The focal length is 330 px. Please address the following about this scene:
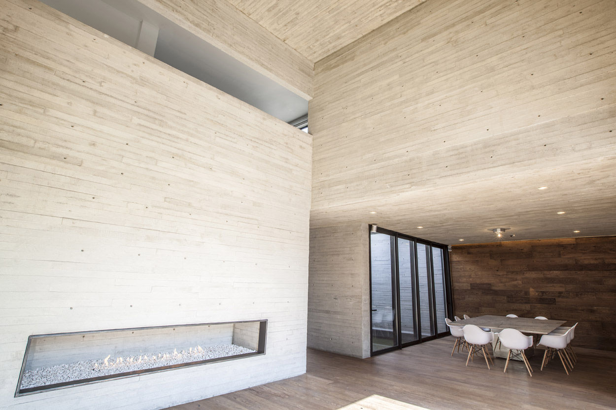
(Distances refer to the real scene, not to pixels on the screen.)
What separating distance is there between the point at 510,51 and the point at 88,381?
610cm

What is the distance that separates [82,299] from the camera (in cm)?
321

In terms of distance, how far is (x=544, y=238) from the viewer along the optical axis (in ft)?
28.4

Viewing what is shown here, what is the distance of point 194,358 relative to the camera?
13.5 ft

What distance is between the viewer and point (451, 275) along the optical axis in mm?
10312

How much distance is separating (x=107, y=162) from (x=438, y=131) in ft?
13.7

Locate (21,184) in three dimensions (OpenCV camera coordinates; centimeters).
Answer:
(-268, -19, 304)

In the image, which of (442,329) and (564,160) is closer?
(564,160)

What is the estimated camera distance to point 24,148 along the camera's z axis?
122 inches

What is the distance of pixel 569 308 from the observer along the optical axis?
26.9 ft

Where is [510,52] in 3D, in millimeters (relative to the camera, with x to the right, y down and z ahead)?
(2609, -1970, 4195)

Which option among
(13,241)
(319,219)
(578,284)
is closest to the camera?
(13,241)

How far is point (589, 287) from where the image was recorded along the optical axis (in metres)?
8.02

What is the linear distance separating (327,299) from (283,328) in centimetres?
219

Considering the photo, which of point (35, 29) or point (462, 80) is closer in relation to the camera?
point (35, 29)

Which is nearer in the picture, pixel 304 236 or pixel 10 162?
pixel 10 162

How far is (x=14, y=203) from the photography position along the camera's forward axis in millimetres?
2986

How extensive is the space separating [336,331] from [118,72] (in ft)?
19.0

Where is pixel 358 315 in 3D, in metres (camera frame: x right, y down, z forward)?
(1.00, 2.19, 6.43)

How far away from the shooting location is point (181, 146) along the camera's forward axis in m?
4.18

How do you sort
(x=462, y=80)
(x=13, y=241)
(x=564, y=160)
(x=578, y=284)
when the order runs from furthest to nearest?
(x=578, y=284) > (x=462, y=80) > (x=564, y=160) > (x=13, y=241)

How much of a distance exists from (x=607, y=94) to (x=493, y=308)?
7.54 m

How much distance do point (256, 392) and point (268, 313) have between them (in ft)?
3.33
